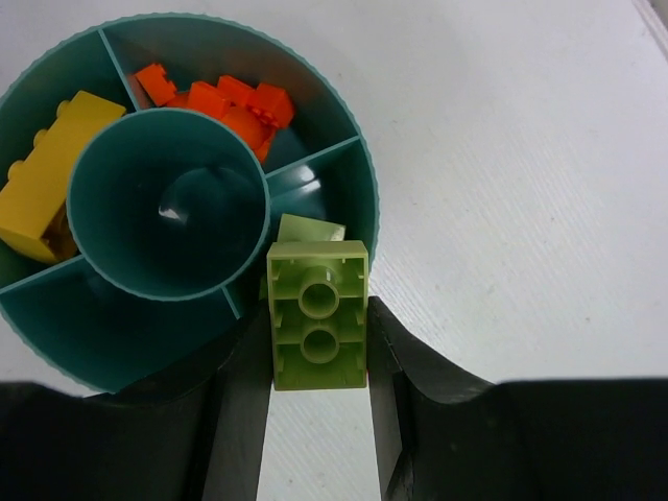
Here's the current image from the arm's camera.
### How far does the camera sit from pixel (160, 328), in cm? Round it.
21 centimeters.

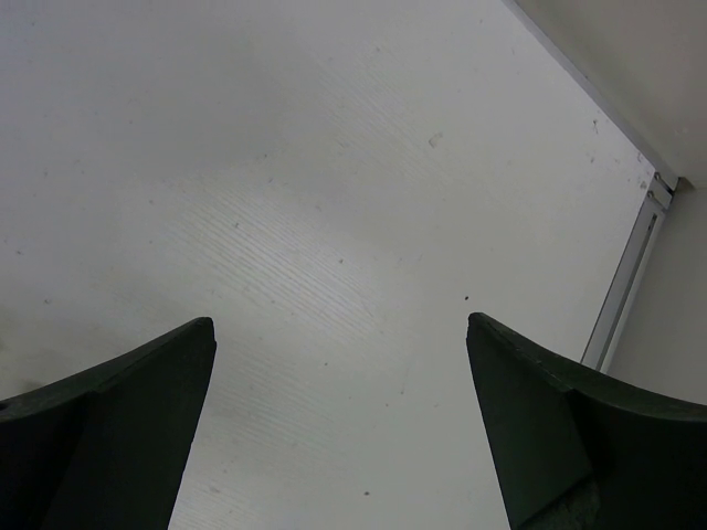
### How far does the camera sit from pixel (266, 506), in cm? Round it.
32 centimeters.

